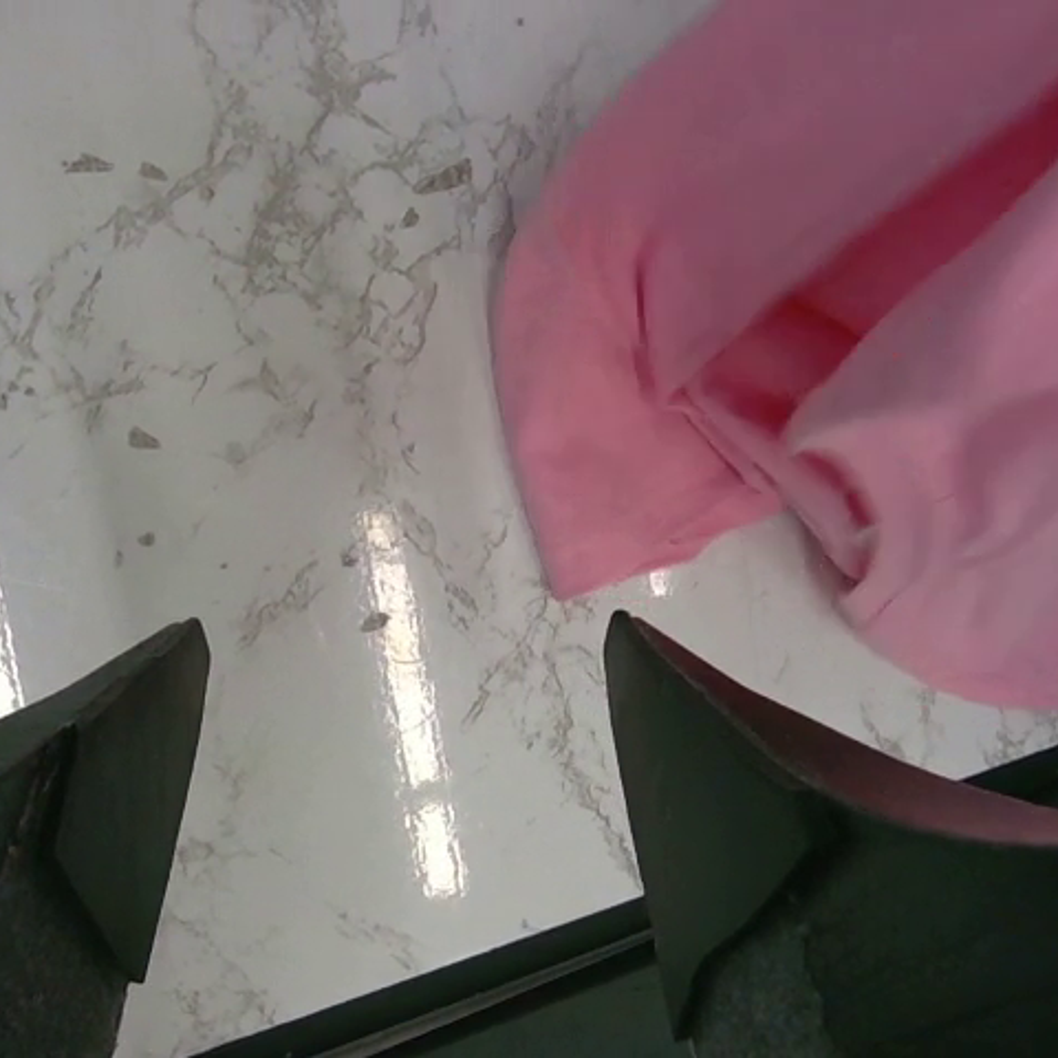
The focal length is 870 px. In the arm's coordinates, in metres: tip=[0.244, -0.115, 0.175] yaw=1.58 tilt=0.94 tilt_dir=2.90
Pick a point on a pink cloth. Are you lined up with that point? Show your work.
Pink cloth: pixel (724, 380)
Spot straight below the gripper: (256, 596)
Gap right in the image ≈ 0.175 m
Gap up in the image ≈ 0.081 m
Image right, in the arm's axes = (cos(yaw), sin(yaw)) = (cos(1.58), sin(1.58)) = (-0.009, 1.000)
Image up, in the arm's axes = (-sin(yaw), cos(yaw)) = (-1.000, -0.009)
Move = gap right × image right + gap up × image up = 0.175 × (-0.009, 1.000) + 0.081 × (-1.000, -0.009) = (-0.083, 0.174) m
Target = tip + move = (0.244, -0.115) + (-0.083, 0.174) = (0.161, 0.059) m
Distance to move = √((-0.083)² + 0.174²) = 0.193 m
Lined up (within 0.02 m)? 0.193 ≥ 0.02, so no
